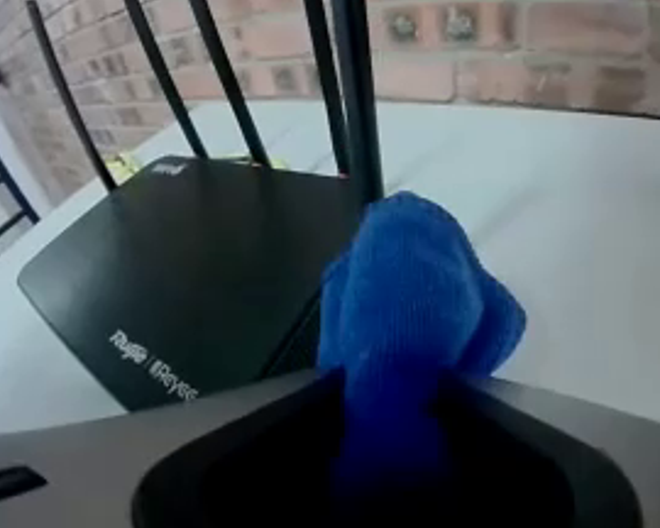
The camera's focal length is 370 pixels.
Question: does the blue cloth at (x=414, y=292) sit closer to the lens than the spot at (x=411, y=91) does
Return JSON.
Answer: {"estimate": true}

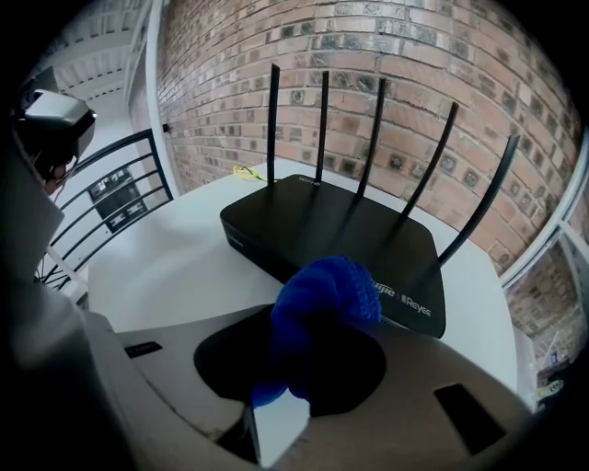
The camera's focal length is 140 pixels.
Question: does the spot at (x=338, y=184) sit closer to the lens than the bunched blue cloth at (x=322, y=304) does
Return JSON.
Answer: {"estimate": false}

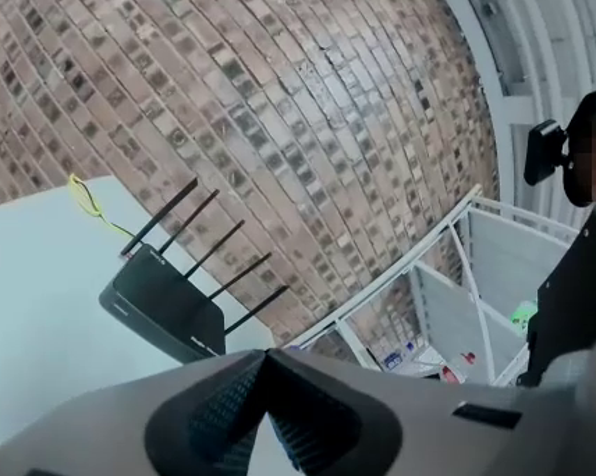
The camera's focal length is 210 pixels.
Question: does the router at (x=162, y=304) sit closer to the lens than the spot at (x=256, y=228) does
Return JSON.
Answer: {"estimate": true}

